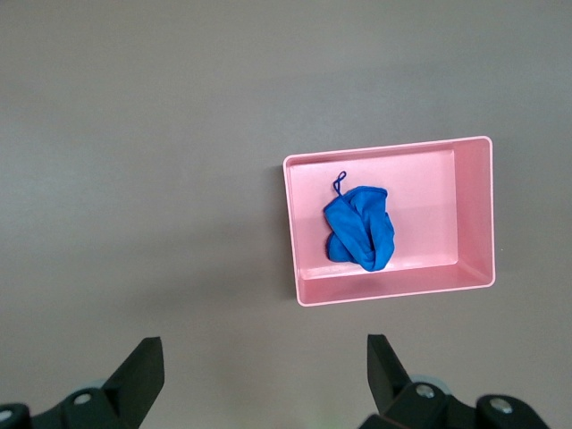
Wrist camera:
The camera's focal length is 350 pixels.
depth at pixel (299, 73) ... 59.5 centimetres
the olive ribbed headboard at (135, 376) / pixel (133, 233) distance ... No olive ribbed headboard visible
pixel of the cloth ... (360, 228)
